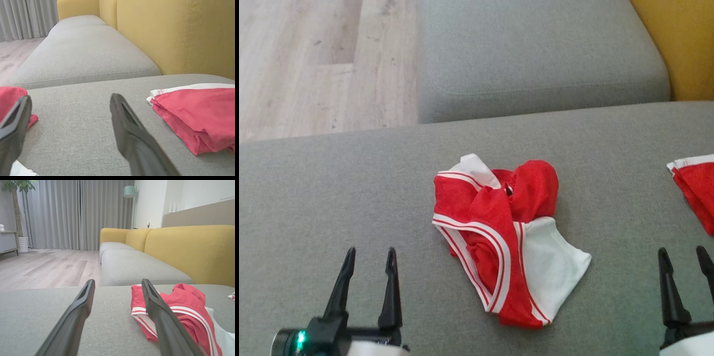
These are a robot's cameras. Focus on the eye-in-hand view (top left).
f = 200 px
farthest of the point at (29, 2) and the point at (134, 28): the point at (29, 2)
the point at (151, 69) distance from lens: 72.4 centimeters
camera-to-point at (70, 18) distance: 241.0 centimeters
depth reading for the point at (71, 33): 123.5 centimeters
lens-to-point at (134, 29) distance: 111.7 centimeters
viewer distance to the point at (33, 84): 63.5 centimeters
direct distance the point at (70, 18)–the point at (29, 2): 144.0 centimeters
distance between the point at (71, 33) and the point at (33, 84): 69.0 centimeters
